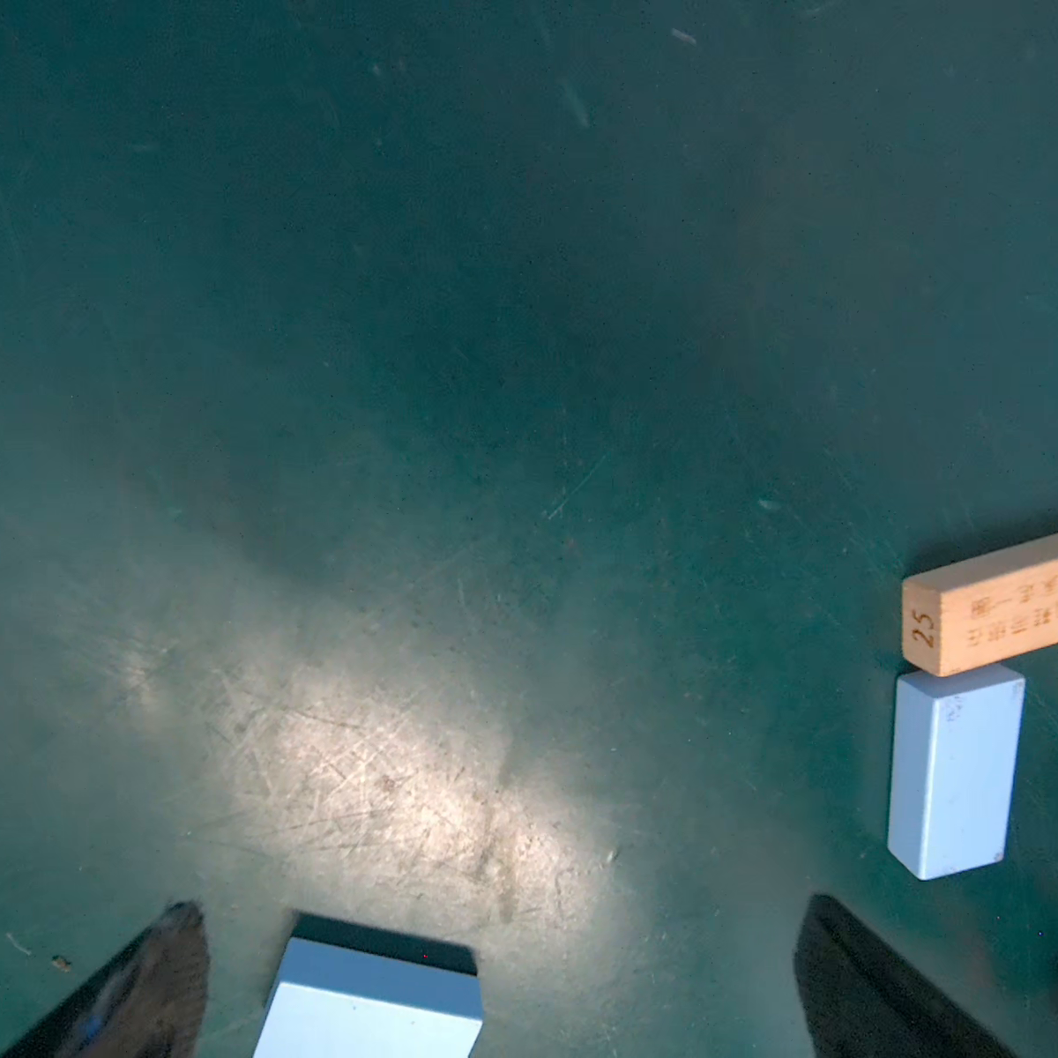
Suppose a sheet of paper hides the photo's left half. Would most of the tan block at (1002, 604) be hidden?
no
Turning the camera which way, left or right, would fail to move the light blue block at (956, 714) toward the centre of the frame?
left
